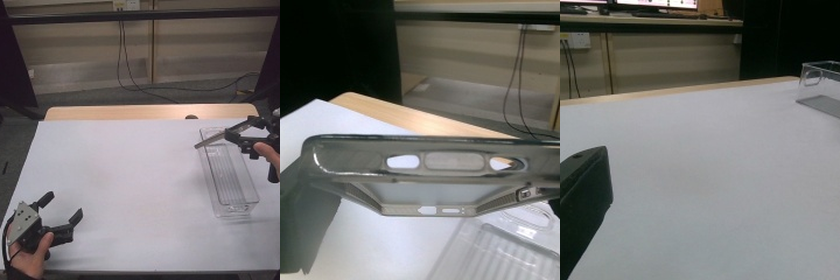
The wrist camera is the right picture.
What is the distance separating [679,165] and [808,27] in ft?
4.340

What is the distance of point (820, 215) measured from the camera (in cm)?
22.0

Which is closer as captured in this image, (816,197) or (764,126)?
(816,197)

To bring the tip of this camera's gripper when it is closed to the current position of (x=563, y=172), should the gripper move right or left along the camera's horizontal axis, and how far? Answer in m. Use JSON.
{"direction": "left", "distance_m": 0.050}

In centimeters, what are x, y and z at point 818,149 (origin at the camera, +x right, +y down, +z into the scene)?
(15.5, 1.3, 32.8)

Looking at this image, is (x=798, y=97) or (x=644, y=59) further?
(x=644, y=59)

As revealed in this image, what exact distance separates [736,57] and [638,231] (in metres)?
1.849

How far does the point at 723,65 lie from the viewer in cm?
186.4

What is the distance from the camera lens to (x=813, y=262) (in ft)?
0.587

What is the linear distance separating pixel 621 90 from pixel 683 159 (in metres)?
1.382

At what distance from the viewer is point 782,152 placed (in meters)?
0.316

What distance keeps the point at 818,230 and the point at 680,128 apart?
8.51 inches

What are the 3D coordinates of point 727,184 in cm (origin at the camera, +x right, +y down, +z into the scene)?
(2.7, 4.5, 25.2)

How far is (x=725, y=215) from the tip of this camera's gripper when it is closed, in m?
0.117

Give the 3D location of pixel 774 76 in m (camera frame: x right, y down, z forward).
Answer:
(0.464, -0.399, 1.578)

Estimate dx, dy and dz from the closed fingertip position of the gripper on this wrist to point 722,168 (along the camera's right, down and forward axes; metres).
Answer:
(0.014, 0.024, 0.164)

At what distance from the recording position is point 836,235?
7.95 inches

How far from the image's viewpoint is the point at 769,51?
58.15 inches

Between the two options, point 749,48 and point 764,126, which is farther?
point 749,48

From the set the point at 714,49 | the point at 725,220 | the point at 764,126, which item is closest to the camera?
the point at 725,220

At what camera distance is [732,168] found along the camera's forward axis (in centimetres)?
27.8

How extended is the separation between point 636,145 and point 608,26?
3.855 ft

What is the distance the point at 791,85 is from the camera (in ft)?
1.919

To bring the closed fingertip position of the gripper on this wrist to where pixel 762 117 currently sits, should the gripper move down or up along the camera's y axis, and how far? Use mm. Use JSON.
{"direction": "up", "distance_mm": 45}

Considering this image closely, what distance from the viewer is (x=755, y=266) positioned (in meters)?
0.174

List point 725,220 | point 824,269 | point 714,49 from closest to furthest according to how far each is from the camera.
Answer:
point 824,269 → point 725,220 → point 714,49

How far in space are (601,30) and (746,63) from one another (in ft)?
2.601
